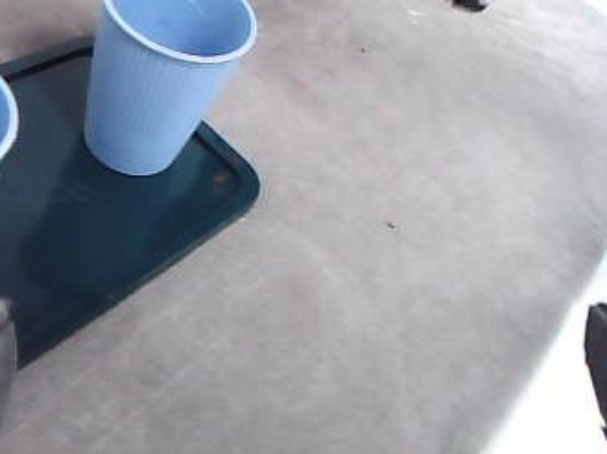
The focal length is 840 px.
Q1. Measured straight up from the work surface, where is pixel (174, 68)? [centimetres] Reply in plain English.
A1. Its height is 10.3 centimeters.

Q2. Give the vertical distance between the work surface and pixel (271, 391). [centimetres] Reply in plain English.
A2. Its height is 0.0 centimeters.

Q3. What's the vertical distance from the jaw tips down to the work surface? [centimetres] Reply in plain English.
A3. I'd estimate 27.3 centimeters.

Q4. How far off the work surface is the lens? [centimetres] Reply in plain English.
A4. It's 36.9 centimeters up.

